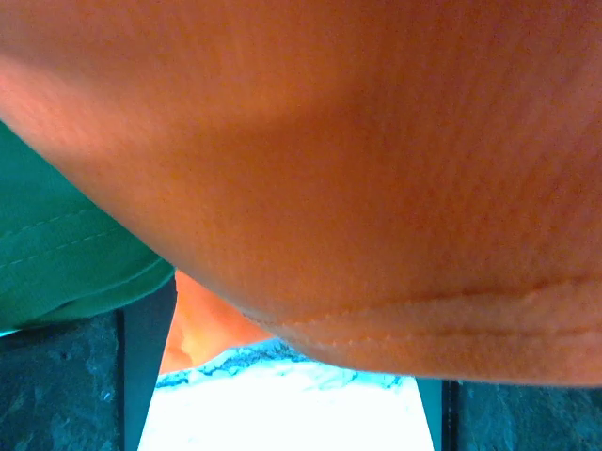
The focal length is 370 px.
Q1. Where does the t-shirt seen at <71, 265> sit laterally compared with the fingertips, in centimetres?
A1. Probably 4.1 centimetres left.

